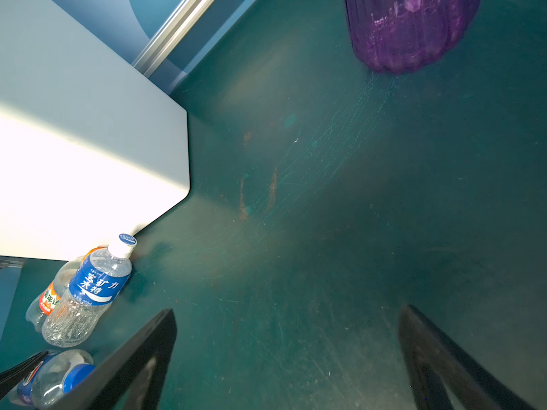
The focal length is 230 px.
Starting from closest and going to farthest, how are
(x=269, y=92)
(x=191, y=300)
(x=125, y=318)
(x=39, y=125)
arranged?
1. (x=39, y=125)
2. (x=191, y=300)
3. (x=269, y=92)
4. (x=125, y=318)

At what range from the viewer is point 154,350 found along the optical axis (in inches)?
3.43

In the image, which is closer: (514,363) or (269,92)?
(514,363)

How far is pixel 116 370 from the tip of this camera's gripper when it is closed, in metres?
0.05

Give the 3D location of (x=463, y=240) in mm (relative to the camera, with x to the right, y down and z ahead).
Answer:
(130, 22, 156)

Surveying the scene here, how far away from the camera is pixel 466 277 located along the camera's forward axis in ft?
0.49

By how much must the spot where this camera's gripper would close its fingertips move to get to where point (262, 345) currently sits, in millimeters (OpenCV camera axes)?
(-11, 74, 119)

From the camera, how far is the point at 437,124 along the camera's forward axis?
0.610ft

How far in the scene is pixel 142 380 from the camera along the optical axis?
0.283ft

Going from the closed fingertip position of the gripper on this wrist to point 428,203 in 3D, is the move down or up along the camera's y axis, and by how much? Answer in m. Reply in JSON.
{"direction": "up", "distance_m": 0.046}

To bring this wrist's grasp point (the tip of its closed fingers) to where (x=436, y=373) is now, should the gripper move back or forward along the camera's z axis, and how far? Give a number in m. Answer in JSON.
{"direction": "back", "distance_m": 0.021}

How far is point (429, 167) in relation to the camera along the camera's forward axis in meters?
0.18

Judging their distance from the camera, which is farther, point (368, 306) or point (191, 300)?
point (191, 300)

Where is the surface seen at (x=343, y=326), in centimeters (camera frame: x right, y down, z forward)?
(5.5, 8.8, 18.3)

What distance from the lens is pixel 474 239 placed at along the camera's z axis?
153 mm

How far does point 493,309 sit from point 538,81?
0.15m

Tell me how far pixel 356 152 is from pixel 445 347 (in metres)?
0.17

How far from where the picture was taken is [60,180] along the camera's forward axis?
262mm

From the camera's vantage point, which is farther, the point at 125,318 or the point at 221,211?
the point at 125,318

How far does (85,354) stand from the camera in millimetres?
349

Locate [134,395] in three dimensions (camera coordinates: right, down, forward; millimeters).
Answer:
(-48, 61, 85)

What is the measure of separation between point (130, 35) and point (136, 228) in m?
0.34

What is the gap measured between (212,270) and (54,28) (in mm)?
327

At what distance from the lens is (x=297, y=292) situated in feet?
0.70

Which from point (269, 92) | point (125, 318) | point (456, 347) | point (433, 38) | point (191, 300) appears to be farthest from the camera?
point (125, 318)

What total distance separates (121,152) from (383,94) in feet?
0.99

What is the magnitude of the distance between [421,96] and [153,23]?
481 millimetres
